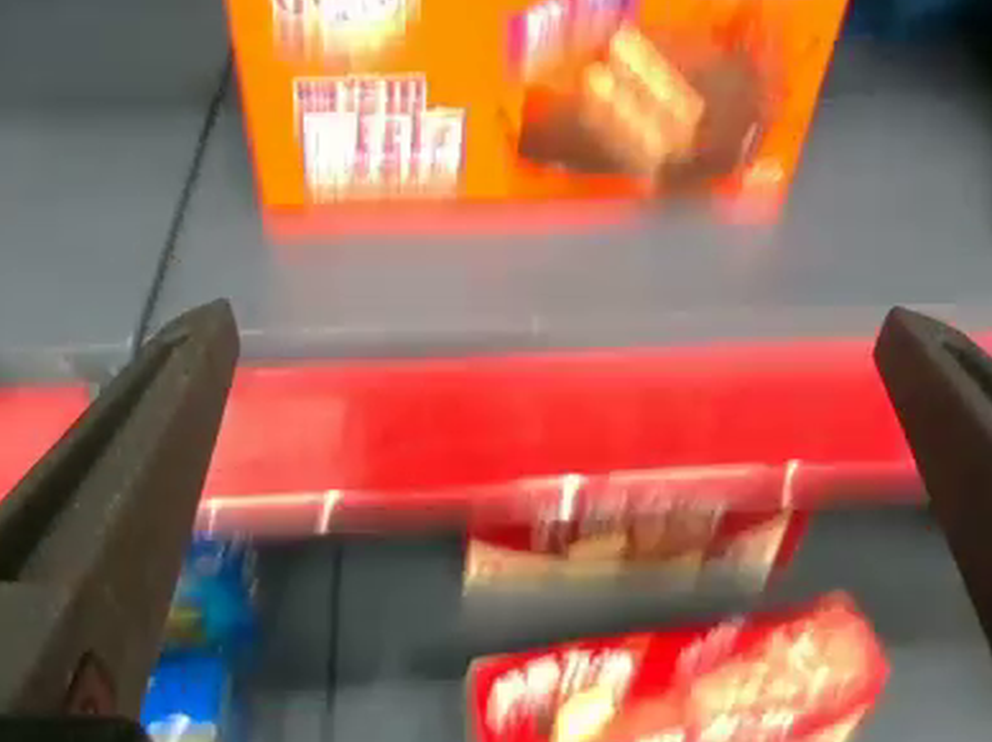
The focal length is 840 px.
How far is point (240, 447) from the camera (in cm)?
23.6
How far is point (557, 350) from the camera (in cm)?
24.8
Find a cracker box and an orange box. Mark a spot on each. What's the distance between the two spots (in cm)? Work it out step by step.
Cracker box: pixel (656, 712), depth ~ 47.2 cm
Orange box: pixel (511, 49), depth ~ 24.6 cm
Gap in the image plane ~ 30.6 cm
Depth gap = 47.2 - 24.6 = 22.6 cm
Distance = sqrt(gap in the image plane**2 + depth gap**2) = sqrt(30.6**2 + 22.6**2) = 38.0 cm
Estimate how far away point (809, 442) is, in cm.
25.5
